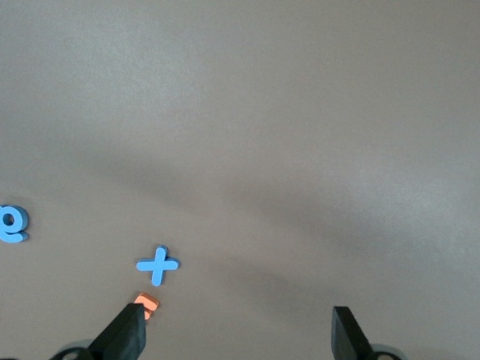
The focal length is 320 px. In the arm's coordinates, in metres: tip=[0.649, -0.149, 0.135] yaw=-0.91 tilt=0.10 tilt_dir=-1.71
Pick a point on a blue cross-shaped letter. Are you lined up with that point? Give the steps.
Blue cross-shaped letter: pixel (162, 263)
Where the gripper would land: (237, 242)
Gap right in the picture ≈ -0.071 m
Gap up in the picture ≈ -0.015 m
Picture right, in the arm's axes = (cos(yaw), sin(yaw)) = (cos(-0.91), sin(-0.91)) = (0.614, -0.790)
Picture up, in the arm's axes = (-sin(yaw), cos(yaw)) = (0.790, 0.614)
Move = gap right × picture right + gap up × picture up = -0.071 × (0.614, -0.790) + (-0.015) × (0.790, 0.614) = (-0.055, 0.047) m
New position = tip + move = (0.649, -0.149) + (-0.055, 0.047) = (0.594, -0.102) m
Distance to move = √((-0.055)² + 0.047²) = 0.072 m
Lined up (within 0.02 m)? 0.072 ≥ 0.02, so no
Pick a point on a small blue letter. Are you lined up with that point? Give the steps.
Small blue letter: pixel (11, 218)
Where the gripper would land: (237, 242)
Gap right in the picture ≈ -0.205 m
Gap up in the picture ≈ 0.031 m
Picture right, in the arm's axes = (cos(yaw), sin(yaw)) = (cos(-0.91), sin(-0.91)) = (0.614, -0.790)
Picture up, in the arm's axes = (-sin(yaw), cos(yaw)) = (0.790, 0.614)
Move = gap right × picture right + gap up × picture up = -0.205 × (0.614, -0.790) + 0.031 × (0.790, 0.614) = (-0.101, 0.181) m
New position = tip + move = (0.649, -0.149) + (-0.101, 0.181) = (0.548, 0.032) m
Distance to move = √((-0.101)² + 0.181²) = 0.207 m
Lined up (within 0.02 m)? 0.207 ≥ 0.02, so no
